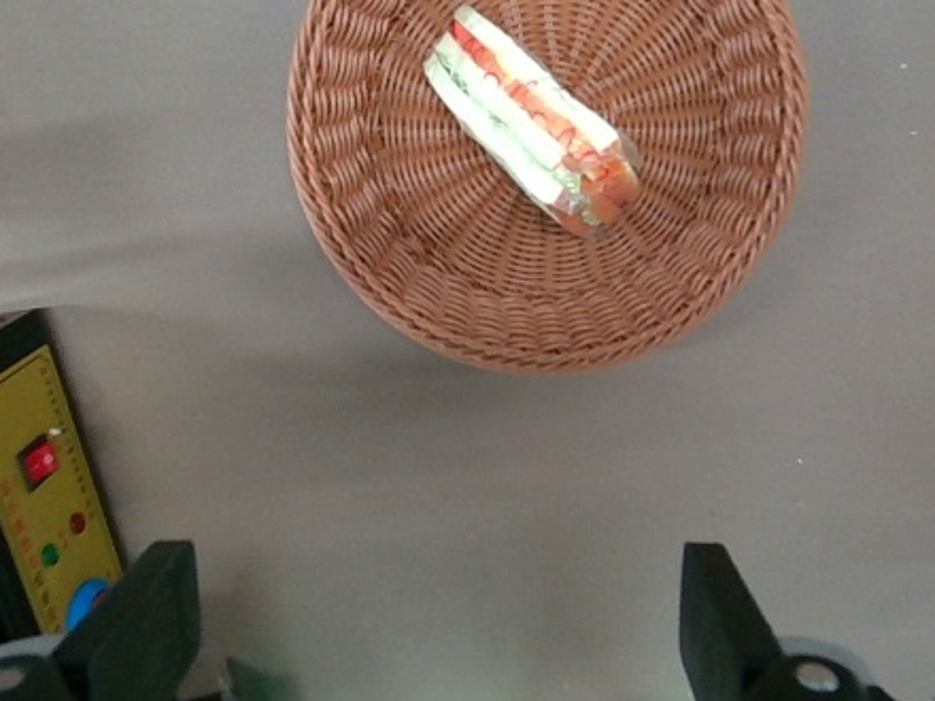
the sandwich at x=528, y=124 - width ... 0.049 metres.
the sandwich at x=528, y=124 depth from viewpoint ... 0.413 metres.
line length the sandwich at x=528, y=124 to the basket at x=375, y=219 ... 0.137 metres.
